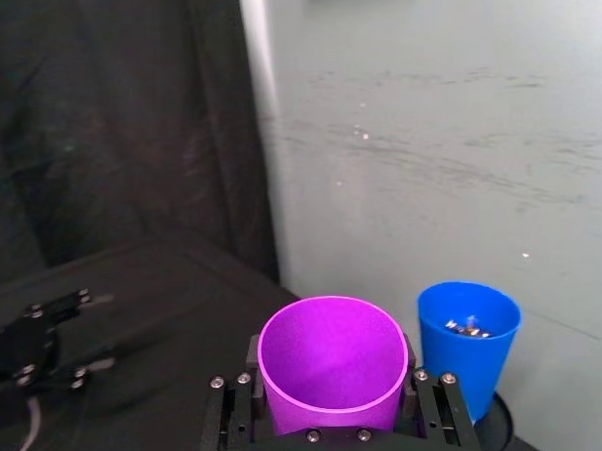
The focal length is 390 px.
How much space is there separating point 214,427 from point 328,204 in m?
0.792

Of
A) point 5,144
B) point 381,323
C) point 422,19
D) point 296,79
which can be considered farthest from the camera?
point 296,79

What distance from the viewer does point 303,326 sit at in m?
0.162

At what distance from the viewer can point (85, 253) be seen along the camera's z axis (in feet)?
2.623

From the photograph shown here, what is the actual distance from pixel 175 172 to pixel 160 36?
0.872ft

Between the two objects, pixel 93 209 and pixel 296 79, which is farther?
pixel 296 79

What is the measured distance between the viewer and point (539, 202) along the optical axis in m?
0.519

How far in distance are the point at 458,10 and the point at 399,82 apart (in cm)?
13.9

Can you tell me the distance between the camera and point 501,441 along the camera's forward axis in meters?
0.247

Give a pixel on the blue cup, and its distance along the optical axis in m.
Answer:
(466, 347), 0.226 m

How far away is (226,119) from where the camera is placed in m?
0.848

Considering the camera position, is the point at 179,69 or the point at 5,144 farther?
the point at 179,69

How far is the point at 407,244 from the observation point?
740 mm

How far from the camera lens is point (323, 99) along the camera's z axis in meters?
0.803

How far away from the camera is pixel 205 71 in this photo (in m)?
0.791

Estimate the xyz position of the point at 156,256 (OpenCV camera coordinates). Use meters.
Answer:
(-0.282, 0.060, 0.750)

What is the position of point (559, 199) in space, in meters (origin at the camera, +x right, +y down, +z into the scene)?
(0.338, -0.034, 0.498)

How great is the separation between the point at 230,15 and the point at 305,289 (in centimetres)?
72.1
